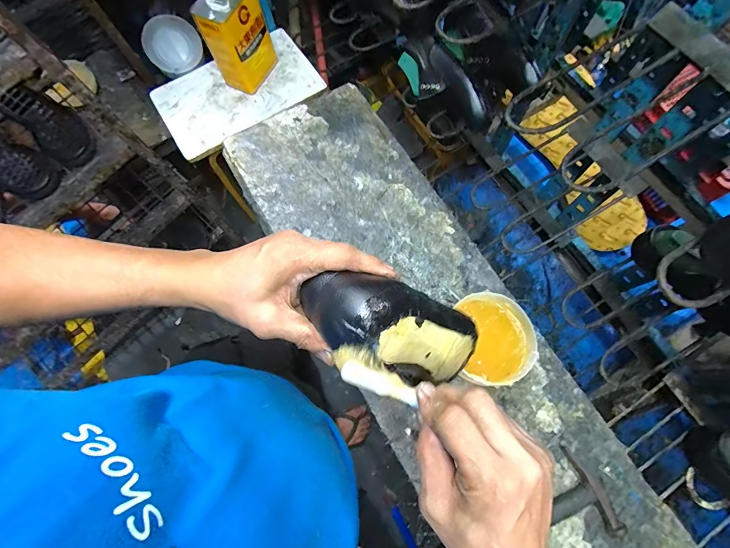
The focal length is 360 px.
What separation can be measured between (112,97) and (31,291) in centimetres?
128.9

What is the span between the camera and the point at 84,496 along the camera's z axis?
7.08 inches

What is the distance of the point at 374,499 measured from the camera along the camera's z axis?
118.2 cm

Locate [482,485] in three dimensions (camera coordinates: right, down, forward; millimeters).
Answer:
(74, 132, 225)

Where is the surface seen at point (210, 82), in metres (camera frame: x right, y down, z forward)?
(-0.471, -0.584, 1.094)

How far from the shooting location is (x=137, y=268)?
29.7cm

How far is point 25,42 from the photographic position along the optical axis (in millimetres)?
540

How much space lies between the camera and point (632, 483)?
597mm

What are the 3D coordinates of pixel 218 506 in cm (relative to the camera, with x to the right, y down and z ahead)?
(-9.8, 15.6, 24.1)

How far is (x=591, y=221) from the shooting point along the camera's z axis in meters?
1.478

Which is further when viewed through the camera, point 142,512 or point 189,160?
point 189,160

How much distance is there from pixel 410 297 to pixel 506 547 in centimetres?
17.3

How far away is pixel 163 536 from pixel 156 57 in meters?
1.275

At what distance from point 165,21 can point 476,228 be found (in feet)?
4.145

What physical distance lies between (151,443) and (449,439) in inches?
7.66

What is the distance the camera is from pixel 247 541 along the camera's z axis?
0.237 meters

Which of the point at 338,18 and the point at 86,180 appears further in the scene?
the point at 338,18

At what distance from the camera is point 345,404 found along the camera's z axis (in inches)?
50.44

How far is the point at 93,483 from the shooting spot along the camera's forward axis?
0.187m

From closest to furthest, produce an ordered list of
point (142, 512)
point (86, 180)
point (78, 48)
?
point (142, 512) → point (86, 180) → point (78, 48)

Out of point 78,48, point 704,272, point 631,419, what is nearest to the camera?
point 704,272

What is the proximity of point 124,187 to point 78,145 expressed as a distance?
52.1 centimetres

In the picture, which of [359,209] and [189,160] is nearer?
[359,209]
